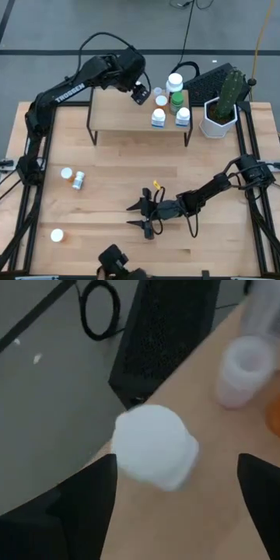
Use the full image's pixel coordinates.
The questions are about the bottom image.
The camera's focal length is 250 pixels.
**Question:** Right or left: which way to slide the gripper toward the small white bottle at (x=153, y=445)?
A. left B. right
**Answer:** A. left

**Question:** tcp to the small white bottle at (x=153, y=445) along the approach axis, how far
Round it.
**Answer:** 2 cm

